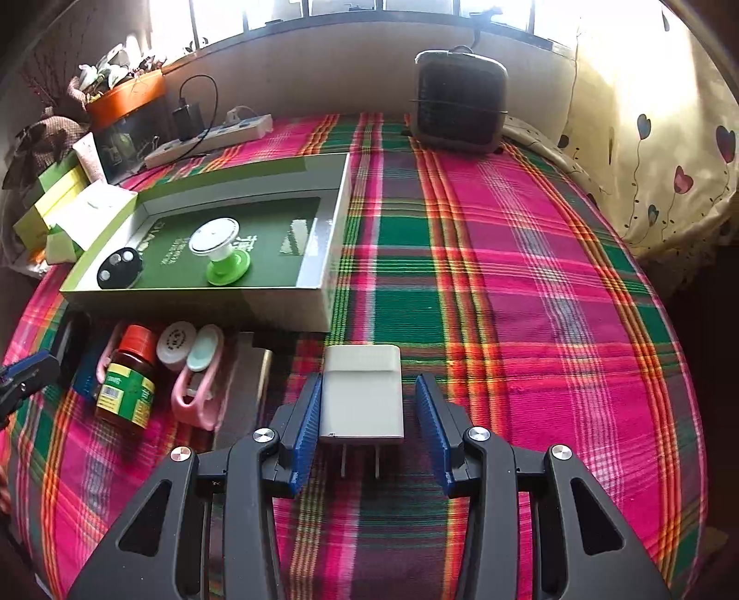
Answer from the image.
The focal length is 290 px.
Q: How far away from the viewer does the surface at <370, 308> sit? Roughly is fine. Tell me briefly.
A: Around 158 millimetres.
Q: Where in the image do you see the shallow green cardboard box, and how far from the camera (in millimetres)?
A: <203, 296>, 126 millimetres
